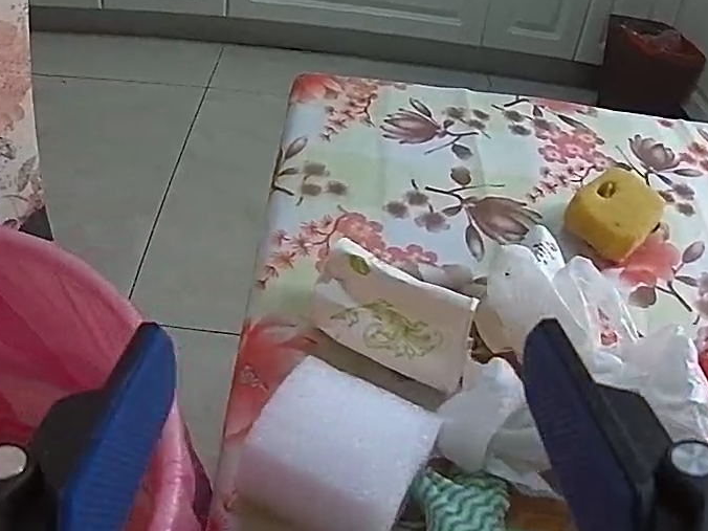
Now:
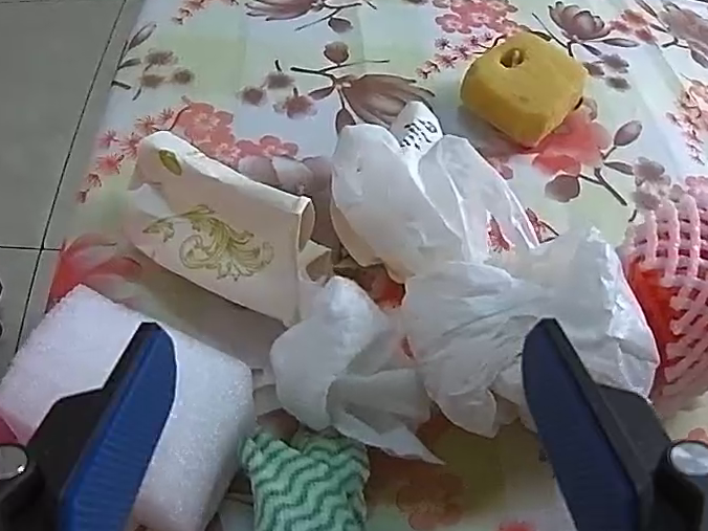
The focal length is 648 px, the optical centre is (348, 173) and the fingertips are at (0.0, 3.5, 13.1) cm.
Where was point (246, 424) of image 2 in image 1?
[422, 466]
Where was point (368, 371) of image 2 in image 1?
[514, 427]
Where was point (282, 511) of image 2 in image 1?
[456, 526]
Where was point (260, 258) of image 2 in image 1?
[431, 342]
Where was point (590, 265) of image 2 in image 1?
[678, 352]
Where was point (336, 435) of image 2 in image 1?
[486, 475]
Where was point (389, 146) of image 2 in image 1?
[533, 261]
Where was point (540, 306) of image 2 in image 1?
[640, 382]
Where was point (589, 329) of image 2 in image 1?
[676, 395]
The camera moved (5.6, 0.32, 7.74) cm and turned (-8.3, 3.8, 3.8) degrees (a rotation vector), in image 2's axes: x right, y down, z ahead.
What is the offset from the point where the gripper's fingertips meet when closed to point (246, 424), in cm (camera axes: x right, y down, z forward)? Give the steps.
In image 1: (422, 466)
Lens distortion: too large to triangulate
Depth: about 20.1 cm
Right of the camera: about -3.4 cm
Down from the camera: about 8.3 cm
From the fingertips = (right, down, depth) - fingertips = (-3.4, 8.3, 20.1) - (0.0, 3.5, 13.1) = (-3.4, 4.8, 7.0) cm
Is that point where the fingertips would close? no
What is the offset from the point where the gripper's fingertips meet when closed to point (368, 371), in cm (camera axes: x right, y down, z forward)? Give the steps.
In image 1: (514, 427)
Lens distortion: too large to triangulate
Depth: about 20.9 cm
Right of the camera: about 0.6 cm
Down from the camera: about 6.6 cm
From the fingertips = (right, down, depth) - fingertips = (0.6, 6.6, 20.9) - (0.0, 3.5, 13.1) = (0.6, 3.1, 7.8) cm
Is that point where the fingertips would close? no
